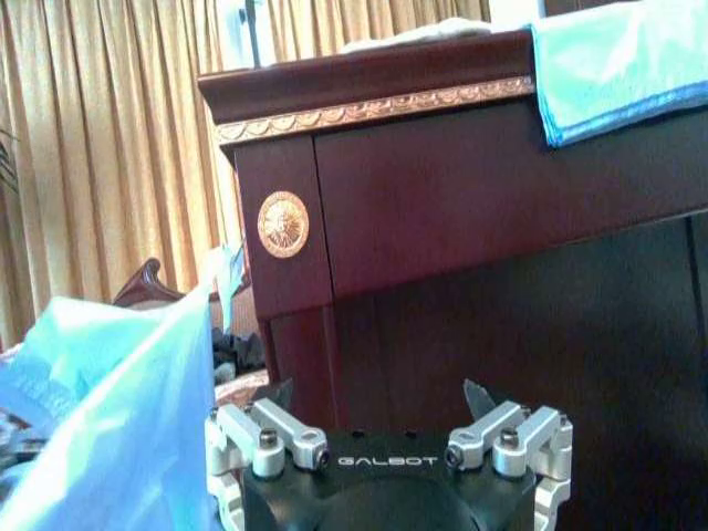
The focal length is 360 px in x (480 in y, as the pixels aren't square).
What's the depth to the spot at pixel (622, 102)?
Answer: 34.7 cm
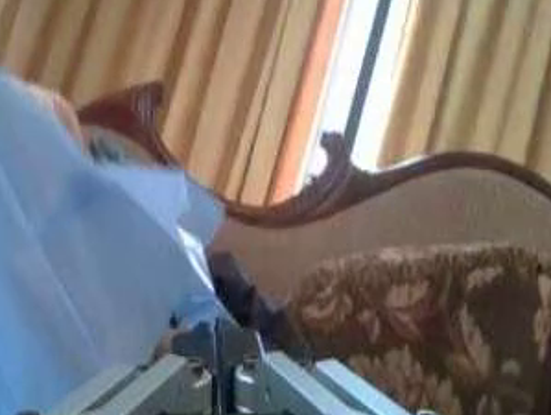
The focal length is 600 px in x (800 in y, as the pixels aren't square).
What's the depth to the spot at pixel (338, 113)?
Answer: 254.9 cm
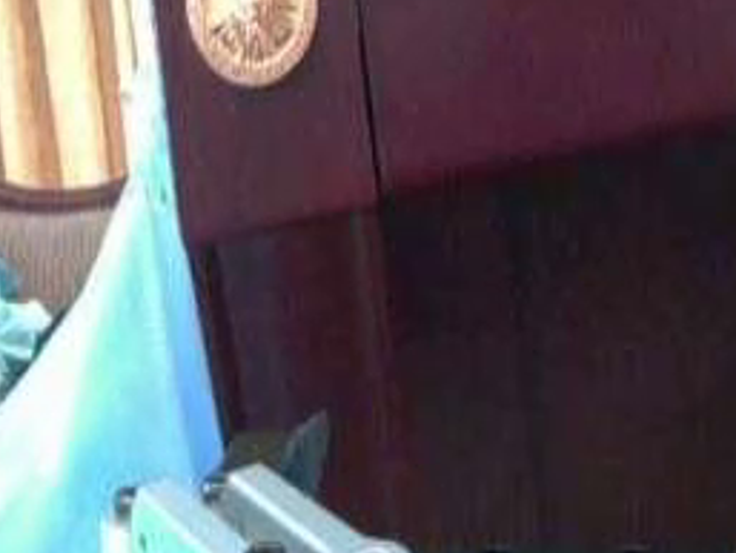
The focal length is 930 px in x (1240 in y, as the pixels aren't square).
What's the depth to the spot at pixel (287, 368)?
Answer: 35.7 cm
